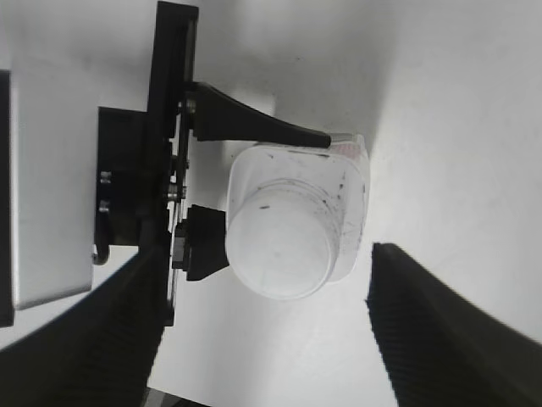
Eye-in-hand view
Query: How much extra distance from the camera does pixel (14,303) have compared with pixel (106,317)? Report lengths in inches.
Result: 1.4 inches
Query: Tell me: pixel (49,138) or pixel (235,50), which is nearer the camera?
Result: pixel (49,138)
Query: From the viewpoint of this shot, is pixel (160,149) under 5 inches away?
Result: no
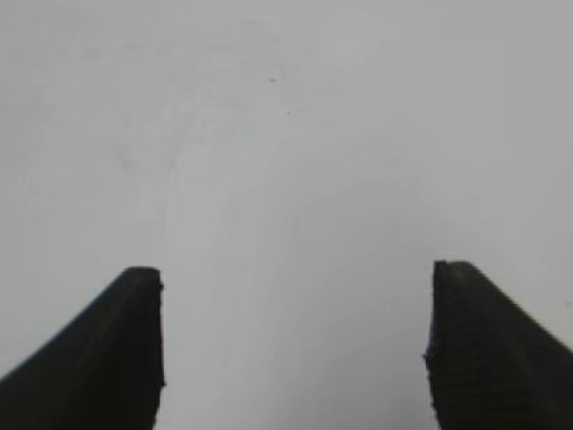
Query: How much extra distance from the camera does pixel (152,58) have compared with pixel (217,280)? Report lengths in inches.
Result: 3.8 inches
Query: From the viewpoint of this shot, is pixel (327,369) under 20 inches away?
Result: yes
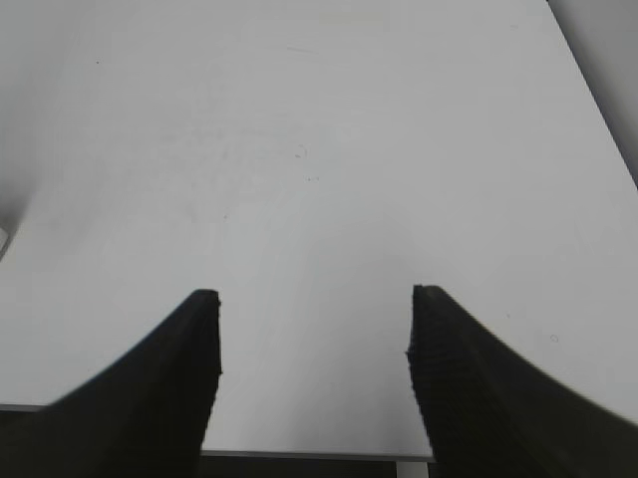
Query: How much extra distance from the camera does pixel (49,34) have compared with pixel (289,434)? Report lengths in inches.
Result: 10.3 inches
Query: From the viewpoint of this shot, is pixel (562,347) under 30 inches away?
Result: yes
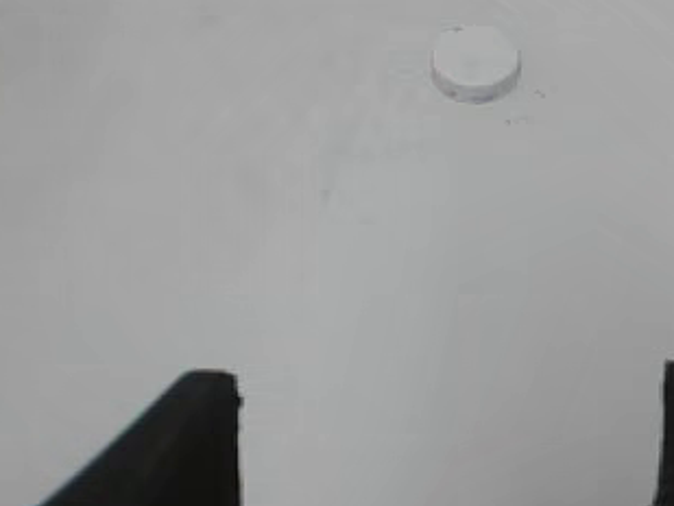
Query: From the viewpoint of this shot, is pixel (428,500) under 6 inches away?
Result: no
